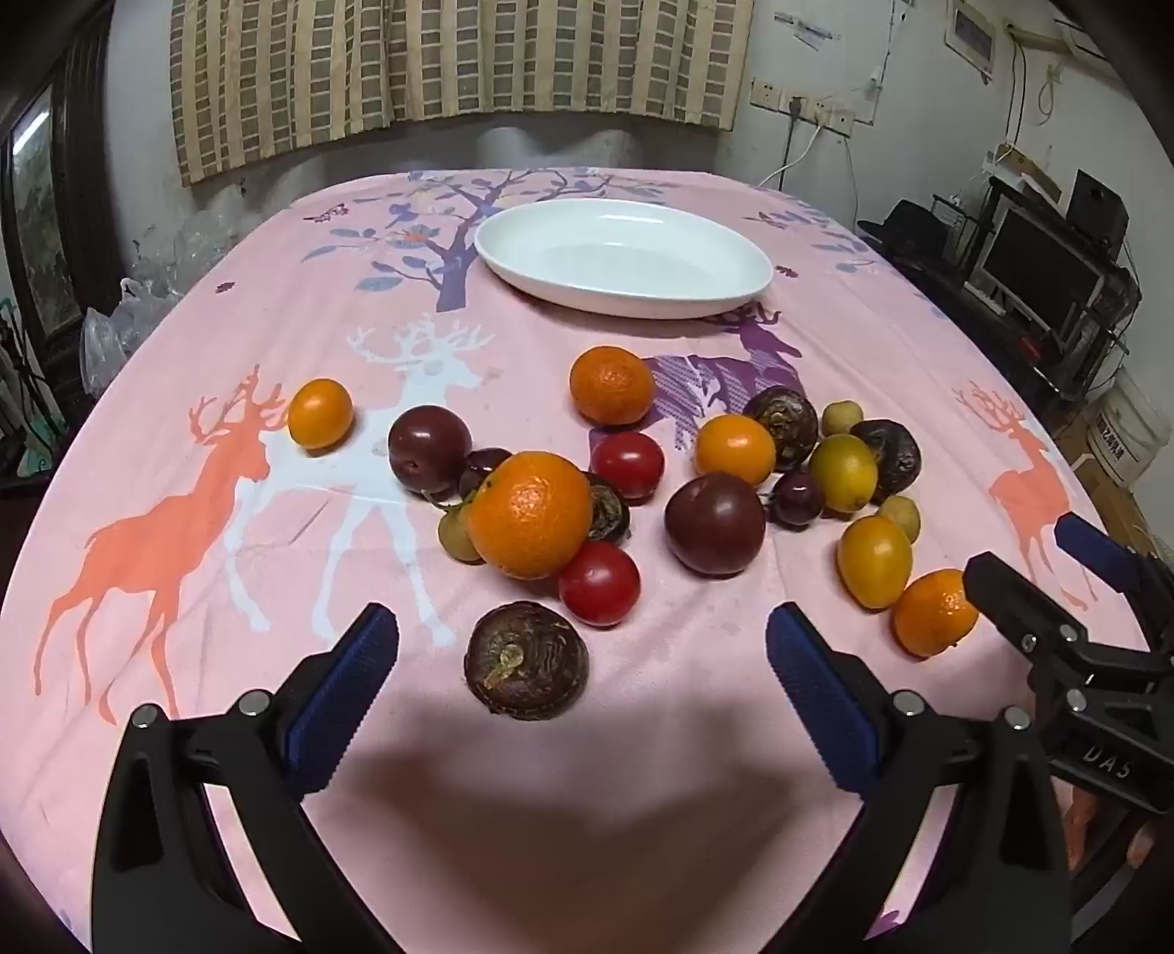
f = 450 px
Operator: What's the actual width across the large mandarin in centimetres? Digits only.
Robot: 3.8
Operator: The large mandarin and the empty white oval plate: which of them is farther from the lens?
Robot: empty white oval plate
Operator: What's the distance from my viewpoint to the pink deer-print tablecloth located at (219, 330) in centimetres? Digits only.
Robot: 28.2
